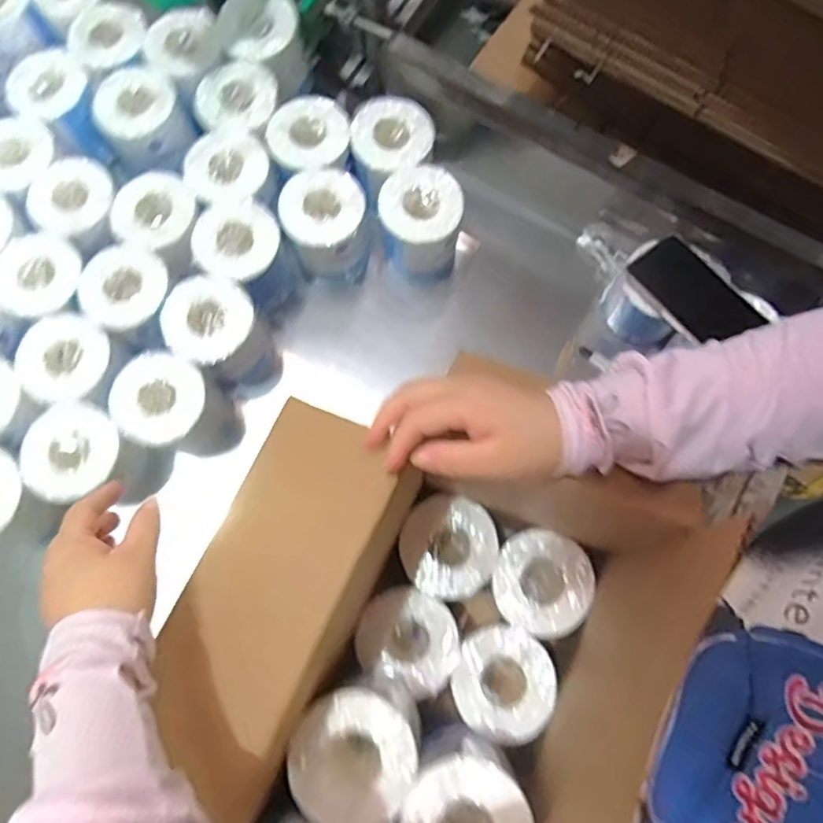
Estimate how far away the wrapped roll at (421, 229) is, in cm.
78.3
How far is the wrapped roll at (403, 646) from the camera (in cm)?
62.4
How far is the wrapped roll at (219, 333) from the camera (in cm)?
75.3
